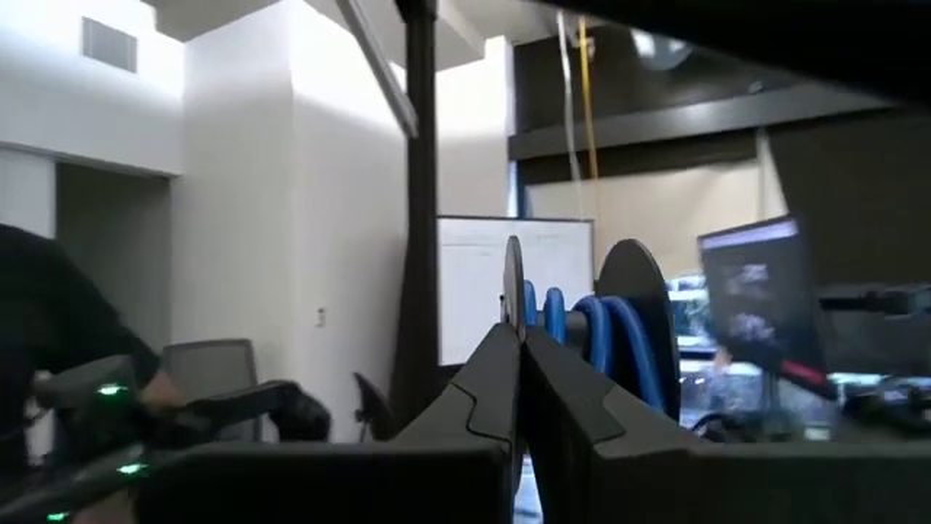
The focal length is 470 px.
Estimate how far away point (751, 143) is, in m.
3.027
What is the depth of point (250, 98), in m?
2.934
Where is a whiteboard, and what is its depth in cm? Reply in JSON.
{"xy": [557, 248], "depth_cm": 328.2}
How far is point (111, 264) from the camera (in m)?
2.975
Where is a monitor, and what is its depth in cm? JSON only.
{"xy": [754, 264], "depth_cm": 99.2}
